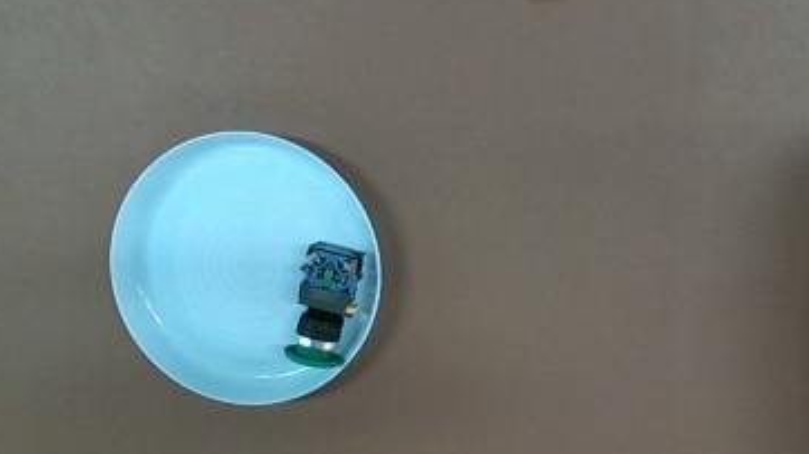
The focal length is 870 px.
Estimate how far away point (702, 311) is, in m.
0.57
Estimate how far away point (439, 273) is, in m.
0.58
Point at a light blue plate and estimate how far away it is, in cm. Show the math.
Location: (215, 224)
Opposite edges: (244, 133), (244, 403)
Size in pixels = 403 − 133 = 270 px
Physical size ≈ 18.3 cm
Depth = focal length × physical size ÷ size in pixels = 870 × 18.3 ÷ 270 = 59.0 cm
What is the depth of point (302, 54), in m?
0.57
